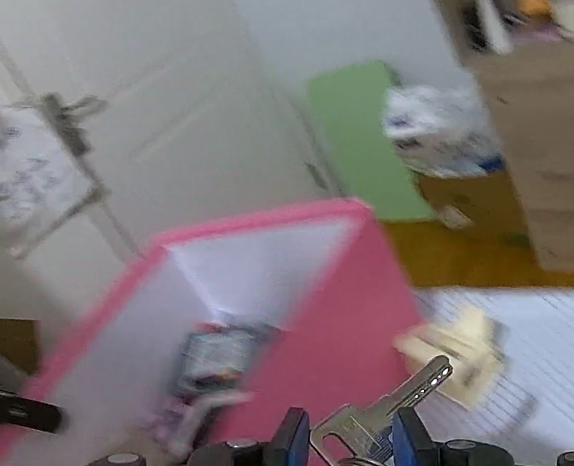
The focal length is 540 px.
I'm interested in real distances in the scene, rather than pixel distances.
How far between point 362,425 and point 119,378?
0.303 m

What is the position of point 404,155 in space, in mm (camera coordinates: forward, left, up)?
(1551, -341, 232)

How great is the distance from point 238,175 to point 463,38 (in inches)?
35.46

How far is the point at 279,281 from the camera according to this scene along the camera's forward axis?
403 millimetres

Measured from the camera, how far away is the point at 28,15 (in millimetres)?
1323

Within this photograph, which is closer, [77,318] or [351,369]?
[351,369]

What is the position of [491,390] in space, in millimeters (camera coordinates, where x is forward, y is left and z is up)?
(293, -120, -92)

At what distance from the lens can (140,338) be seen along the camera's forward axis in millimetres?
420

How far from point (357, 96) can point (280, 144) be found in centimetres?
34.1

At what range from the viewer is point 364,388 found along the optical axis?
0.938ft

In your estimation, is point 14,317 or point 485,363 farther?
point 14,317

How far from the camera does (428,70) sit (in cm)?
159.3

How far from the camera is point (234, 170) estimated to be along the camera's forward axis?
1815 mm

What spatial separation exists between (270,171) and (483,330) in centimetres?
165.5

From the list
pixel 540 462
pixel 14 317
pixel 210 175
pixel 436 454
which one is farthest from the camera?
pixel 210 175

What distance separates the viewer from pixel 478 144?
1426mm

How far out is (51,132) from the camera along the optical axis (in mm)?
1378

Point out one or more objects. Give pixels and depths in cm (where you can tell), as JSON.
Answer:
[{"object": "pink box", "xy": [326, 350], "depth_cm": 26.3}, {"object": "cream clip", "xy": [463, 356]}]
